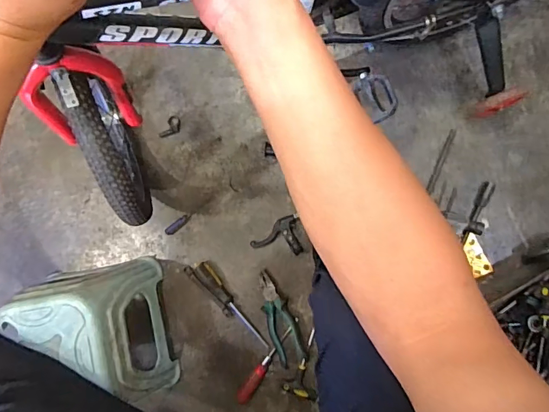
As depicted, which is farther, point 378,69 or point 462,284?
point 378,69

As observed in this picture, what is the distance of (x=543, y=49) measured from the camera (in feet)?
2.77

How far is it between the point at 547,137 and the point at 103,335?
0.89 metres

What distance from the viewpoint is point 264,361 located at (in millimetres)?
882

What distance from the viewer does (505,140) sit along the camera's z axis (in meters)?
0.85

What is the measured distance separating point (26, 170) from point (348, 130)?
961 mm

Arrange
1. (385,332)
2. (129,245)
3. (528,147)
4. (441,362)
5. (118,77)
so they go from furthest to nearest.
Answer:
(129,245), (528,147), (118,77), (385,332), (441,362)

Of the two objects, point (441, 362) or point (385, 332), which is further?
point (385, 332)

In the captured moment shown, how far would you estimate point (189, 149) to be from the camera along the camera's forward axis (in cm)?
94.0

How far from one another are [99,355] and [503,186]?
31.33 inches

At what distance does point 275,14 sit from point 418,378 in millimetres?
242

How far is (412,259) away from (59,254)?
894 millimetres

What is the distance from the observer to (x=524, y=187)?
840mm

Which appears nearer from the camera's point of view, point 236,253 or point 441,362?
point 441,362

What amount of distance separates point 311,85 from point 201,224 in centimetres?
69.7

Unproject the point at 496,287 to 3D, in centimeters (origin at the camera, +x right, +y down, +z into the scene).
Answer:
(42.4, 15.6, 83.1)

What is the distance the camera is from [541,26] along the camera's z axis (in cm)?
84.6

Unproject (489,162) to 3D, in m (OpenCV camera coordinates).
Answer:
(0.419, -0.084, 0.849)

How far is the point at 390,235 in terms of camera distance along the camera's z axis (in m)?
0.28

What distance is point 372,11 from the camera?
0.68 meters

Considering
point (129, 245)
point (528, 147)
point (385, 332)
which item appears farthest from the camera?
point (129, 245)

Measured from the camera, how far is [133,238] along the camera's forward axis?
931 millimetres

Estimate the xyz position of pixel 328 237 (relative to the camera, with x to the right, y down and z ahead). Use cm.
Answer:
(3.7, 2.2, 29.8)
